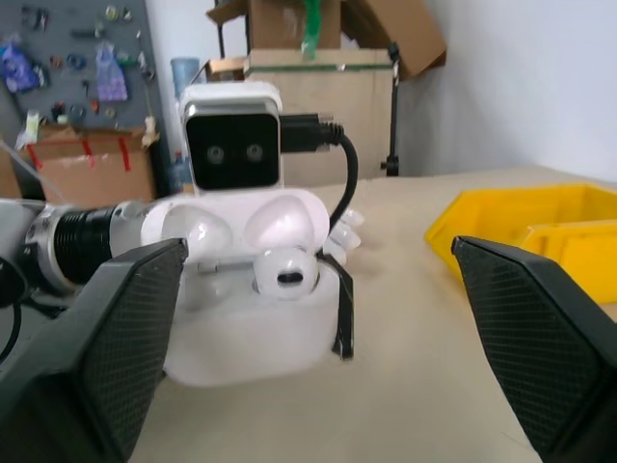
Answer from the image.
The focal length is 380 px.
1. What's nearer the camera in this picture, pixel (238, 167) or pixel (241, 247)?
pixel (241, 247)
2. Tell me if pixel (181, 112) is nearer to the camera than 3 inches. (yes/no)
no
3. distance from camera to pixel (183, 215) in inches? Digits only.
5.6
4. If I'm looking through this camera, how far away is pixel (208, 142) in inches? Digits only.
6.3
